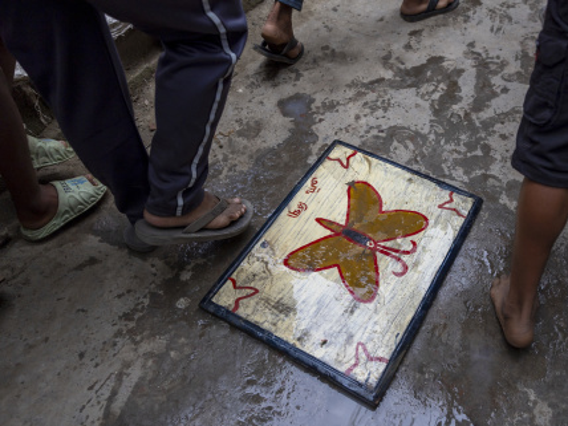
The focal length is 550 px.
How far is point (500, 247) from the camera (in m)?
1.304
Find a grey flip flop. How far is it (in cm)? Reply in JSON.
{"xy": [195, 228], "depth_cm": 122.3}
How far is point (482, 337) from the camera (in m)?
1.174
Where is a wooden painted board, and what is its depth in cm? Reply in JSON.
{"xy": [347, 266], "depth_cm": 126.7}
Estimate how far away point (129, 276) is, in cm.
127.9
